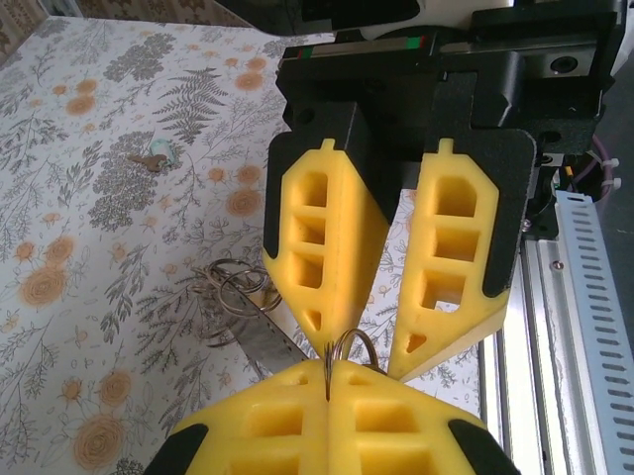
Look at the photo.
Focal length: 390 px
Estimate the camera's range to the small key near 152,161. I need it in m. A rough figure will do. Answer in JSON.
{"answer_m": 0.48}
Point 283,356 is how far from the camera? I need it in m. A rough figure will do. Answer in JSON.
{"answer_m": 0.34}
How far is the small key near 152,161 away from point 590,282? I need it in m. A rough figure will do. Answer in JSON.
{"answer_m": 0.50}
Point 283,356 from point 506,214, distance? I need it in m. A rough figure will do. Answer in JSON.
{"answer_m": 0.28}
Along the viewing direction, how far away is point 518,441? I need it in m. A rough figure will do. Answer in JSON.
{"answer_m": 0.31}
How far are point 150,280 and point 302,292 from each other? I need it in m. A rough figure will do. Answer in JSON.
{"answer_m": 0.33}
